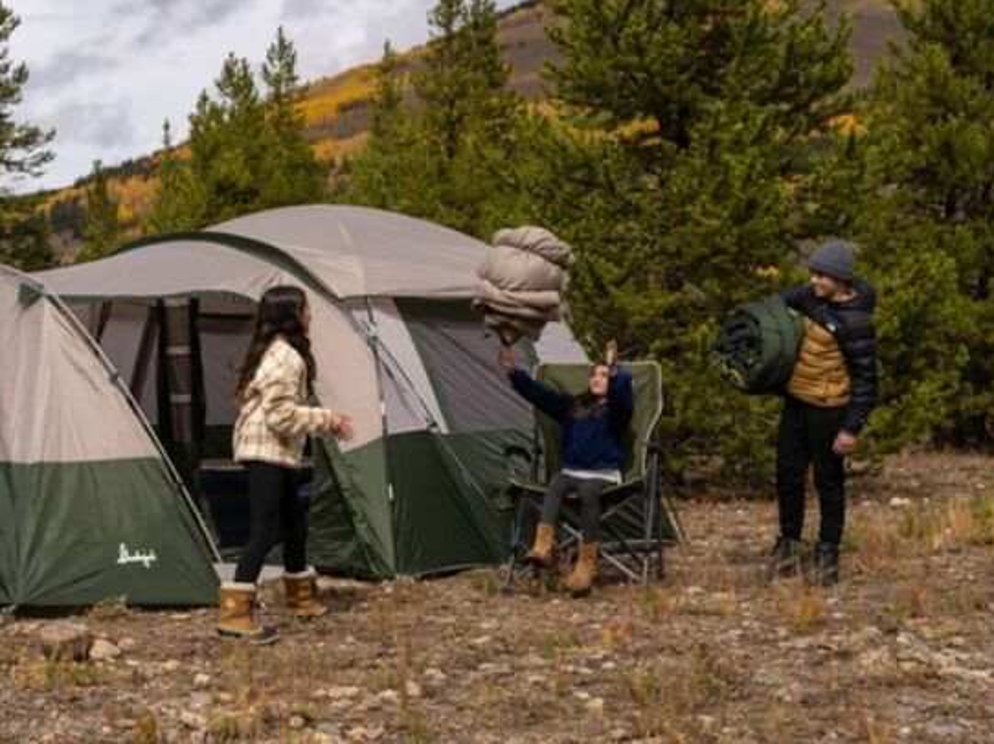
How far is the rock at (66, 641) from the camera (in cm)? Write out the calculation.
Opposite edges: (38, 638), (94, 638)
Real size ≈ 26.0 cm
Size in pixels = 94 − 38 = 56 px
Focal length ≈ 1310 px
Depth = focal length × real size ÷ size in pixels = 1310 × 26.0 ÷ 56 = 608.2 cm
